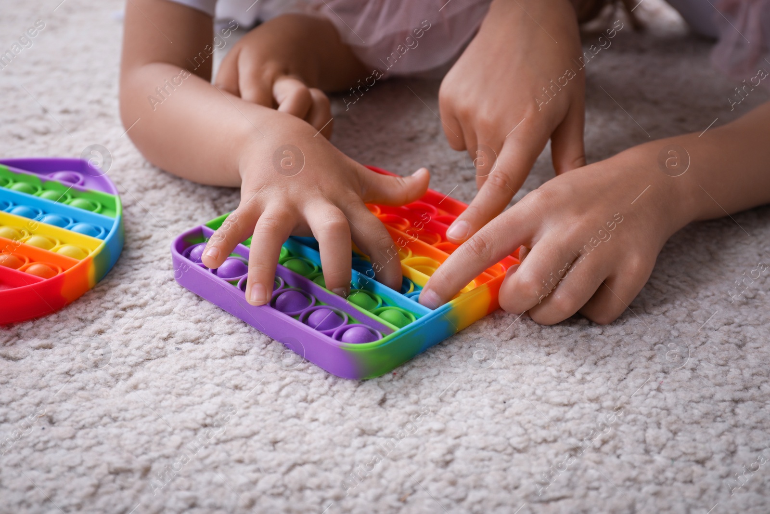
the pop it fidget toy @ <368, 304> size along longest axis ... 14.0 cm
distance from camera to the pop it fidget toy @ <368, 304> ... 41.4 cm
